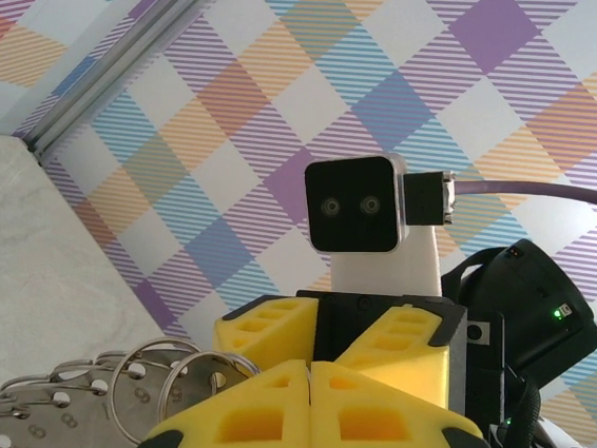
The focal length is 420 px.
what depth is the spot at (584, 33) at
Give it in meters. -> Maybe 0.552 m.
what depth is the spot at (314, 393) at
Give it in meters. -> Maybe 0.074 m.
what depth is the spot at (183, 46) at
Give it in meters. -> Maybe 0.667 m.
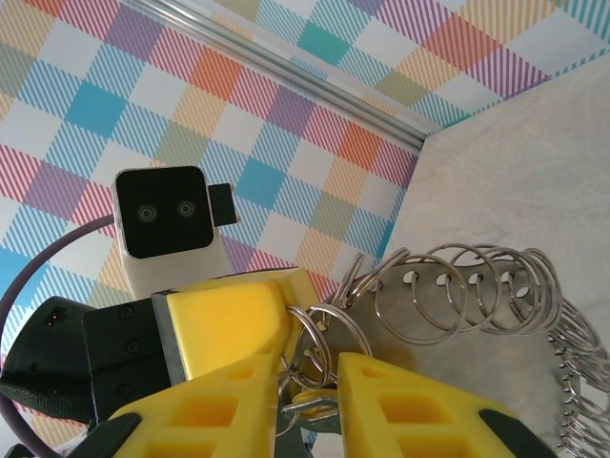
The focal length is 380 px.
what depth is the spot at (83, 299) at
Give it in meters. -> Maybe 0.711 m.
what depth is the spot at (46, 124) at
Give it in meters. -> Maybe 0.704 m.
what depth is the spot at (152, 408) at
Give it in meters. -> Maybe 0.066 m.
